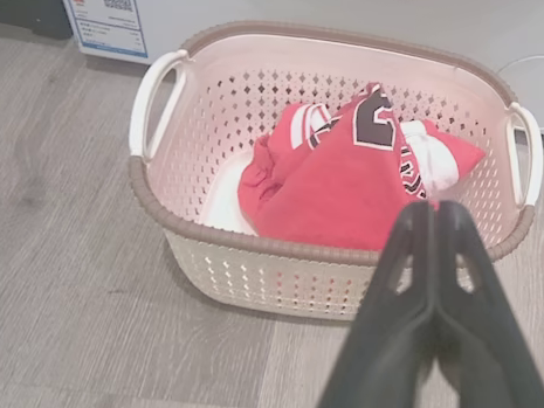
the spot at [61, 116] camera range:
69 centimetres
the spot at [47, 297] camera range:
56 centimetres
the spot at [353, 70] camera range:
56 centimetres
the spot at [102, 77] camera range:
73 centimetres
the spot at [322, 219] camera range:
47 centimetres
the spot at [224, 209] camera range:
59 centimetres
